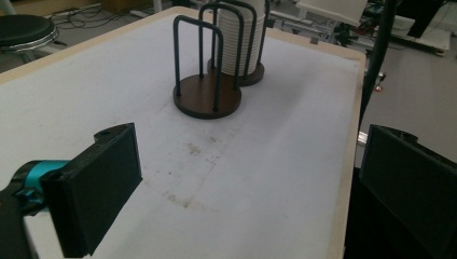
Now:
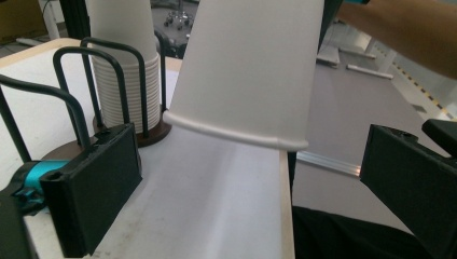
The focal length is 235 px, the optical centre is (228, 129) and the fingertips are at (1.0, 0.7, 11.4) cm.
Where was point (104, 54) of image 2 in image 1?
[232, 8]
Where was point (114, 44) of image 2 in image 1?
[239, 3]
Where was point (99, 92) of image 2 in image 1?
[219, 40]
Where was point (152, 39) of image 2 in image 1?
[262, 1]
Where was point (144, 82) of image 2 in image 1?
[253, 34]
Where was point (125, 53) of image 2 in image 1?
[245, 10]
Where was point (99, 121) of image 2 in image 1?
[212, 64]
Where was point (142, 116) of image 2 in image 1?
[246, 62]
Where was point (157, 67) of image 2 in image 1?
[262, 25]
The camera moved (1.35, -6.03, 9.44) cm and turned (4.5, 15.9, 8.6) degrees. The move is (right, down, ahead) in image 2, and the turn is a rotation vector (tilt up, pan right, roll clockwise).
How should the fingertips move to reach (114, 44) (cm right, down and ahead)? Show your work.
Match in image 1: (239, 3)
Lens distortion: small
Corrected for the turn = (239, 3) rotated by (-4.5, -15.9, -8.6) degrees = (156, 26)
Parallax in x = 156 - 114 = 42 px
Pixels from centre = 156 - 228 = -72 px
Depth = (focal length * move right - pixels from centre * move ahead) / parallax = (235 * 1.35 - (-72) * 9.44) / 42 = (317.25 - (-679.68)) / 42 = 996.93 / 42 = 23.7 cm
Right of the camera = (x - centre x) * depth / focal length = (114 - 228) * 23.7 / 235 = -11.5 cm
Down from the camera = (y - centre y) * depth / focal length = (44 - 129) * 23.7 / 235 = -8.6 cm
From the fingertips = (right, down, depth) - fingertips = (-11.5, -8.6, 23.7) - (1.0, 0.7, 11.4) = (-12.5, -9.3, 12.3) cm
Would closing now pinch that exact spot? no
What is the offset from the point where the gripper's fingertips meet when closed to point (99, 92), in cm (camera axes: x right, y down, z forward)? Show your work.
Match in image 1: (219, 40)
Lens distortion: small
Corrected for the turn = (219, 40) rotated by (-4.5, -15.9, -8.6) degrees = (140, 63)
Parallax in x = 140 - 99 = 41 px
Pixels from centre = 140 - 228 = -88 px
Depth = (focal length * move right - pixels from centre * move ahead) / parallax = (235 * 1.35 - (-88) * 9.44) / 41 = (317.25 - (-830.72)) / 41 = 1147.97 / 41 = 28.0 cm
Right of the camera: about -15.5 cm
Down from the camera: about -4.5 cm
From the fingertips = (right, down, depth) - fingertips = (-15.5, -4.5, 28.0) - (1.0, 0.7, 11.4) = (-16.5, -5.2, 16.6) cm
Would closing now pinch that exact spot? no
